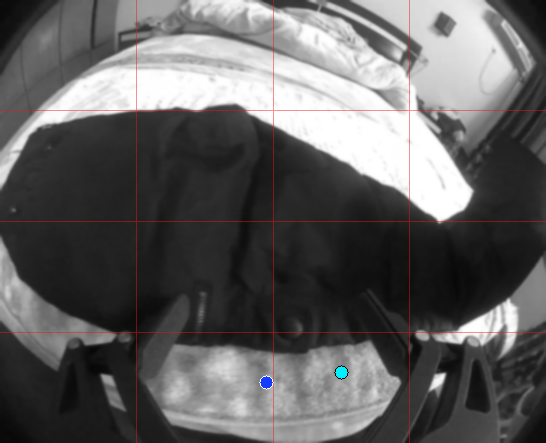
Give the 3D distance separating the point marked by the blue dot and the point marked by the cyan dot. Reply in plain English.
approx 68 millimetres
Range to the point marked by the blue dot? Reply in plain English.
About 133 millimetres.
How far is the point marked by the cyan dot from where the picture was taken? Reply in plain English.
I'd say 149 millimetres.
